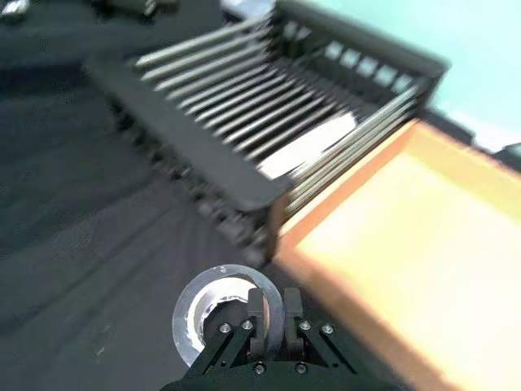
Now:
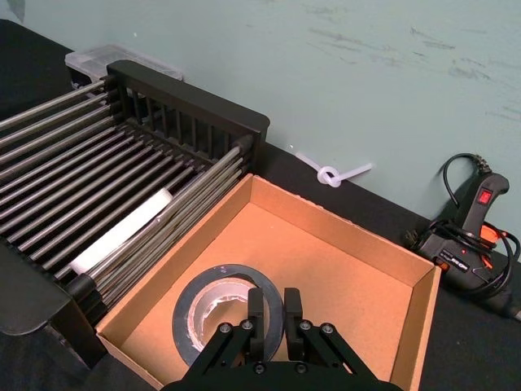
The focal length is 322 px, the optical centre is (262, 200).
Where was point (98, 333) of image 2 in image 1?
[284, 233]
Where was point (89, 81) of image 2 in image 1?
[245, 20]
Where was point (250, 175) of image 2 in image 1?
[414, 121]
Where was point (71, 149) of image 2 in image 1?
[230, 79]
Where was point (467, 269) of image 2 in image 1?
out of view
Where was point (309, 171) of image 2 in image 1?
[464, 132]
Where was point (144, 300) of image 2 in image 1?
[313, 218]
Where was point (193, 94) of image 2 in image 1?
[364, 31]
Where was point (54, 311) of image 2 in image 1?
[274, 195]
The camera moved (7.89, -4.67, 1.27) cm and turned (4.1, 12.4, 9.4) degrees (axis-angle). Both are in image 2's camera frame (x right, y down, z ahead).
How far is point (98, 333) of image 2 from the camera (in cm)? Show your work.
Same point in image 1: (284, 233)
Lens distortion: small
Without the rotation = (284, 233) rotated by (-4.1, -12.4, -9.4) degrees = (221, 258)
Parallax in x = 221 - 98 = 123 px
Pixels from centre = 221 - 262 = -41 px
Depth = (focal length × move right - pixels from centre × move ahead) / parallax = (322 × 7.89 - (-41) × 1.27) / 123 = (2540.58 - (-52.07)) / 123 = 2592.65 / 123 = 21.1 cm
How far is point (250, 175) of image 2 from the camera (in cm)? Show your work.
Same point in image 1: (414, 121)
Lens distortion: small
Without the rotation = (414, 121) rotated by (-4.1, -12.4, -9.4) degrees = (323, 133)
Parallax in x = 323 - 250 = 73 px
Pixels from centre = 323 - 262 = 61 px
Depth = (focal length × move right - pixels from centre × move ahead) / parallax = (322 × 7.89 - 61 × 1.27) / 73 = (2540.58 - 77.47) / 73 = 2463.11 / 73 = 33.7 cm
